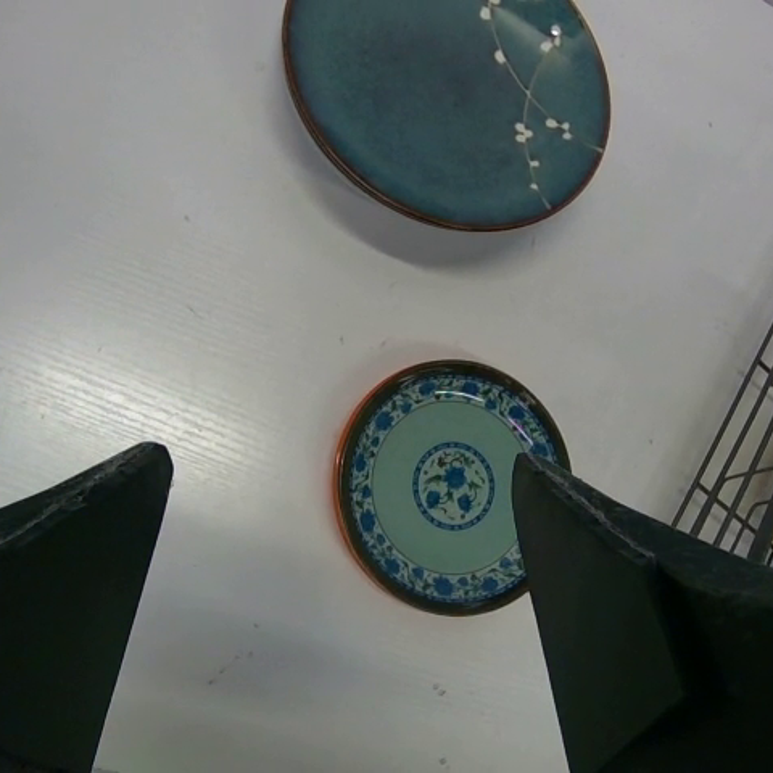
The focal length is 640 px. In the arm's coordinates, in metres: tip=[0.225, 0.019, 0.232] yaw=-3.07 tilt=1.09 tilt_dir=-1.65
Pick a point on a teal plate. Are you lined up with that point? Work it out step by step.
Teal plate: at (443, 97)
Going straight down, the gripper lands at: (240, 490)
Gap right in the image ≈ 0.111 m
Gap up in the image ≈ 0.247 m
Image right, in the arm's axes = (cos(yaw), sin(yaw)) = (cos(-3.07), sin(-3.07)) = (-0.997, -0.072)
Image up, in the arm's axes = (-sin(yaw), cos(yaw)) = (0.072, -0.997)
Move = gap right · image right + gap up · image up = 0.111 · (-0.997, -0.072) + 0.247 · (0.072, -0.997) = (-0.093, -0.254) m
Goal = tip + move = (0.225, 0.019) + (-0.093, -0.254) = (0.132, -0.235) m
Length of the move = √((-0.093)² + (-0.254)²) = 0.270 m
Lined up (within 0.02 m)? 0.270 ≥ 0.02, so no
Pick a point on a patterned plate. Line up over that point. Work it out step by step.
Patterned plate: at (451, 483)
Going straight down, the gripper lands at: (240, 490)
Gap right in the image ≈ 0.126 m
Gap up in the image ≈ 0.006 m
Image right, in the arm's axes = (cos(yaw), sin(yaw)) = (cos(-3.07), sin(-3.07)) = (-0.997, -0.072)
Image up, in the arm's axes = (-sin(yaw), cos(yaw)) = (0.072, -0.997)
Move = gap right · image right + gap up · image up = 0.126 · (-0.997, -0.072) + 0.006 · (0.072, -0.997) = (-0.125, -0.015) m
Goal = tip + move = (0.225, 0.019) + (-0.125, -0.015) = (0.100, 0.004) m
Length of the move = √((-0.125)² + (-0.015)²) = 0.126 m
Lined up before the move (within 0.02 m)? 0.126 ≥ 0.02, so no
